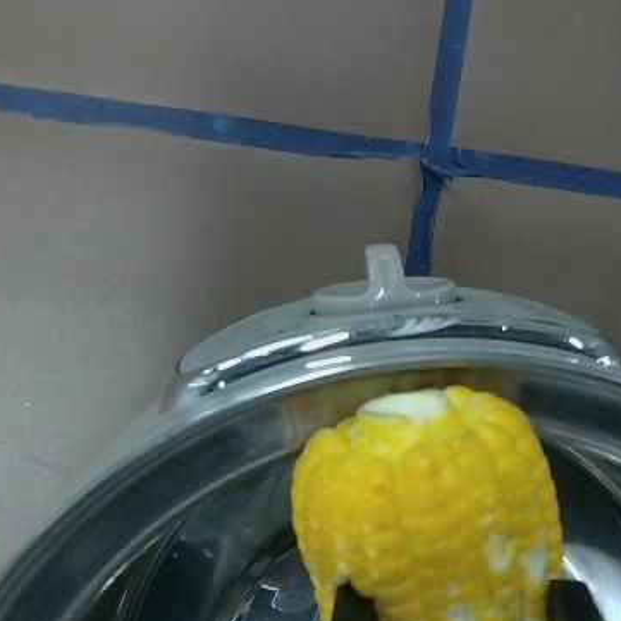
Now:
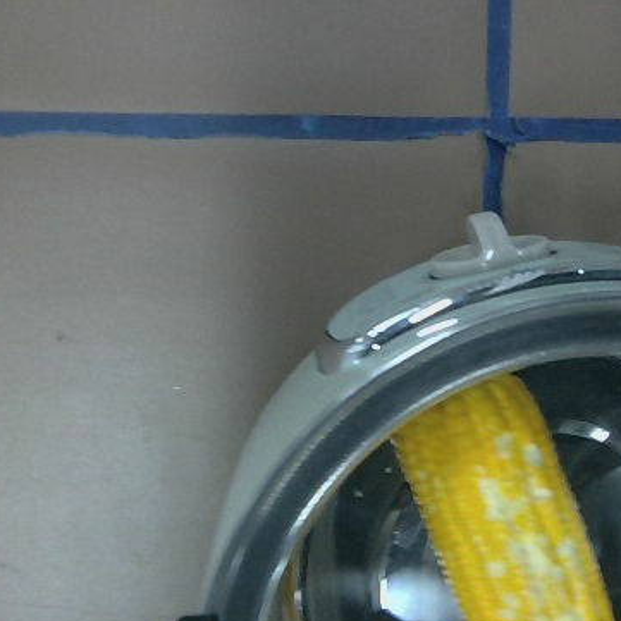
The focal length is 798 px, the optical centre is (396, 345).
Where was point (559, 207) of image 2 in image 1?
[495, 254]
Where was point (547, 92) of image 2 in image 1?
[496, 124]
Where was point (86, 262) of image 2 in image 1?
out of view
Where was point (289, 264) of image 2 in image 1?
[178, 278]
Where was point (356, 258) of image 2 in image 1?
[257, 282]
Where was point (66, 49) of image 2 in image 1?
out of view
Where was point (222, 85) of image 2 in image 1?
[128, 66]
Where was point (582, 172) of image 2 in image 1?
[524, 219]
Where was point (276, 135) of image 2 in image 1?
[181, 130]
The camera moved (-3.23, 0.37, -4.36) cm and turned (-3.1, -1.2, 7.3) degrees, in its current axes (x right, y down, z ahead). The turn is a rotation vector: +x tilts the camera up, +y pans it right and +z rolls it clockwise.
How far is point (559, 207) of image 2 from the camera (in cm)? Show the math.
Same point in image 1: (495, 254)
Lens distortion: small
Corrected for the turn = (495, 254) rotated by (3.1, 1.2, -7.3) degrees = (498, 197)
Disparity in x = 498 − 559 = -61 px
Pixels from centre = 498 − 396 = 102 px
Depth = (focal length × move right − pixels from centre × move ahead) / disparity = (798 × (-3.23) − 102 × (-4.36)) / (-61) = (-2577.54 − (-444.72)) / (-61) = -2132.82 / (-61) = 35.0 cm
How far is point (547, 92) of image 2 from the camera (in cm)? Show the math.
Same point in image 1: (496, 124)
Lens distortion: small
Corrected for the turn = (496, 124) rotated by (3.1, 1.2, -7.3) degrees = (483, 64)
Disparity in x = 483 − 547 = -64 px
Pixels from centre = 483 − 396 = 87 px
Depth = (focal length × move right − pixels from centre × move ahead) / disparity = (798 × (-3.23) − 87 × (-4.36)) / (-64) = (-2577.54 − (-379.32)) / (-64) = -2198.22 / (-64) = 34.3 cm
